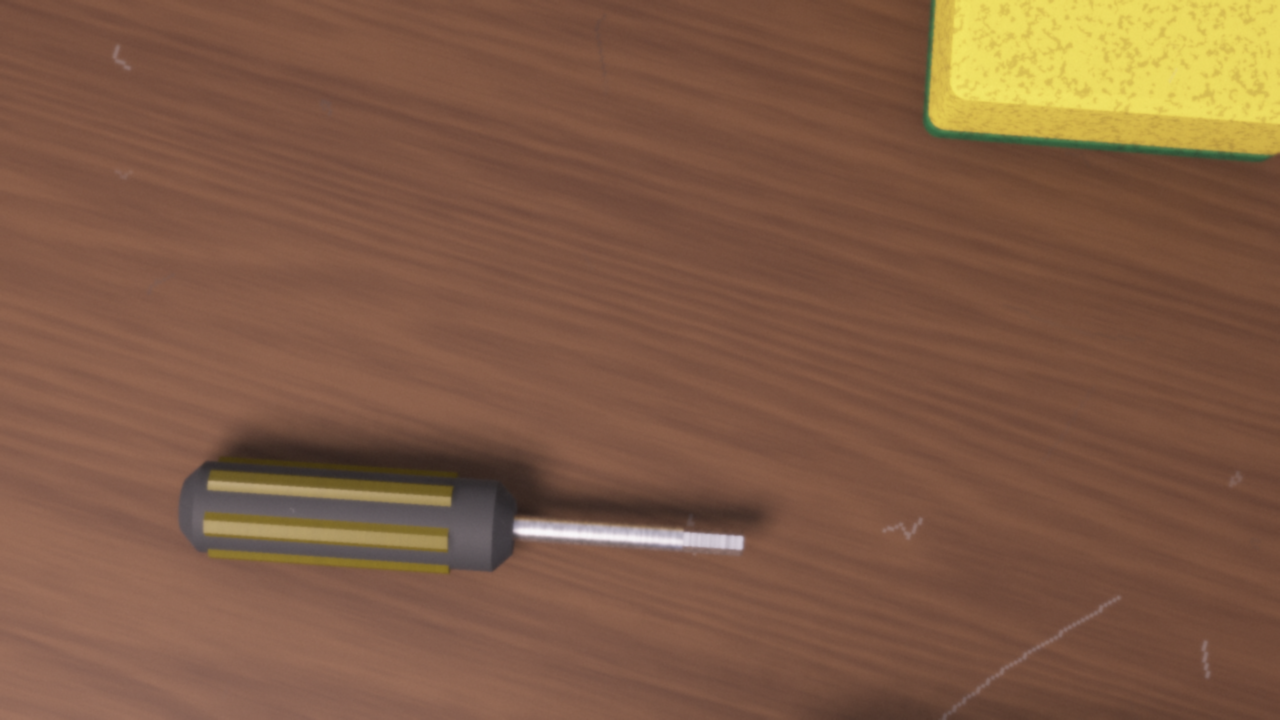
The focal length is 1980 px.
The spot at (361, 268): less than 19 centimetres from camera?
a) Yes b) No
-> b
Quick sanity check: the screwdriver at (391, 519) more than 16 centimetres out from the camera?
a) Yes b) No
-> a
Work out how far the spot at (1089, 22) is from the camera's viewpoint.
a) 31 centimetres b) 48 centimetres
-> a
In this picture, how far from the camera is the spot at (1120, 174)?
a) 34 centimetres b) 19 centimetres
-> a
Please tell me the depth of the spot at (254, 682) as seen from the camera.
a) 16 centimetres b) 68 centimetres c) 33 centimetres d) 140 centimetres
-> c
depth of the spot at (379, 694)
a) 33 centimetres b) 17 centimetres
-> a
